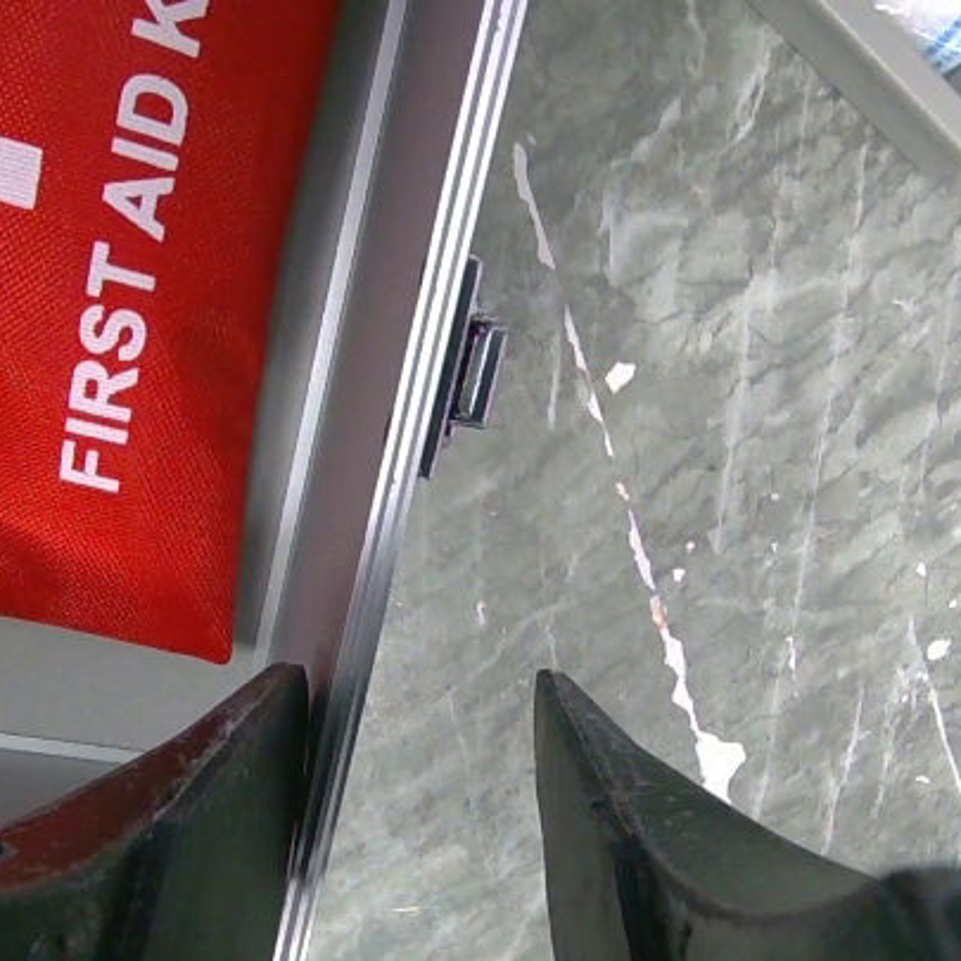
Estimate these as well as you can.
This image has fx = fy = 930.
**Question:** Estimate the camera's range to the grey divided tray at x=853, y=41. Answer in mm. Number only.
**Answer:** 237

**Question:** Tell me which way, left or right, the TCP should go for the grey divided tray at x=853, y=41.
**Answer:** right

